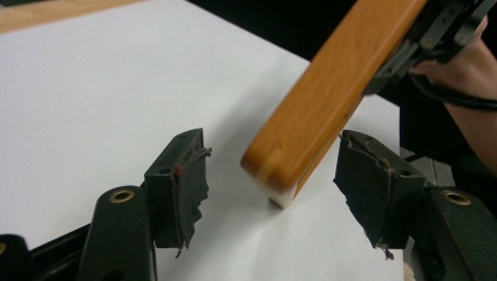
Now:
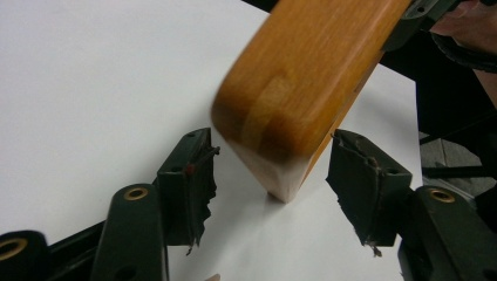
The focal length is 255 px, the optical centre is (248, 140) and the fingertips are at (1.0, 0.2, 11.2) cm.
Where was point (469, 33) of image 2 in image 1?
[439, 73]
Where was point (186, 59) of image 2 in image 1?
[198, 83]
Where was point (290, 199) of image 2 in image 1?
[287, 205]
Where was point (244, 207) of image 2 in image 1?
[241, 209]
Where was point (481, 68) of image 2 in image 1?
[448, 101]
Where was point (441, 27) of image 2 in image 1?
[418, 68]
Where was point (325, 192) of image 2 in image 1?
[327, 194]
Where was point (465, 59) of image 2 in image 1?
[437, 92]
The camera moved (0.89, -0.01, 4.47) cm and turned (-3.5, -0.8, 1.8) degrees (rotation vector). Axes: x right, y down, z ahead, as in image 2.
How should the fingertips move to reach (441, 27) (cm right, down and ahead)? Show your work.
In image 1: (418, 68)
Lens distortion: small
Without the rotation = (418, 68) rotated by (3.5, 0.8, -1.8) degrees = (424, 45)
Disparity in y = 45 - 27 = 18 px
Pixels from centre = 45 - 140 = -95 px
Depth = (focal length * move down - pixels from centre * move ahead) / disparity = (255 * (-0.01) - (-95) * 4.47) / 18 = (-2.55 - (-424.65)) / 18 = 422.1 / 18 = 23.5 cm
Right of the camera: about 18.0 cm
Down from the camera: about -10.5 cm
Offset = (right, down, depth) - fingertips = (18.0, -10.5, 23.5) - (1.0, 0.2, 11.2) = (17.0, -10.7, 12.3) cm
Would the fingertips close on that exact spot? no
